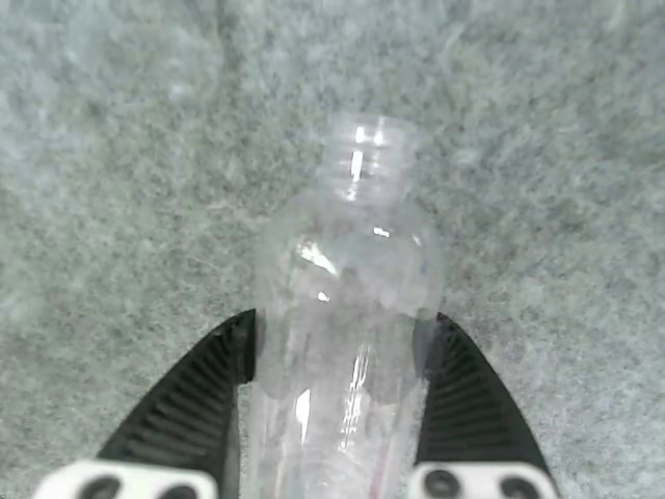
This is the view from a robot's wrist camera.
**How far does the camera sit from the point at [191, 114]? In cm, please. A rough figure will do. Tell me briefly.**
11 centimetres.

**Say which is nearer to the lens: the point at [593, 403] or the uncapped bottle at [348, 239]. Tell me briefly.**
The uncapped bottle at [348, 239] is closer.

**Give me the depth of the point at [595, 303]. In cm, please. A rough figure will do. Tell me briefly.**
Estimated at 13 centimetres.

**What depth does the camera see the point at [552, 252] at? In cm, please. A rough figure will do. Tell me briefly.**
Looks like 12 centimetres.

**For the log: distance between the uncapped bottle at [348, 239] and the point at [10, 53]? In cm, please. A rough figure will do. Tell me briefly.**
Somewhere around 9 centimetres.

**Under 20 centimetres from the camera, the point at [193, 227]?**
Yes.

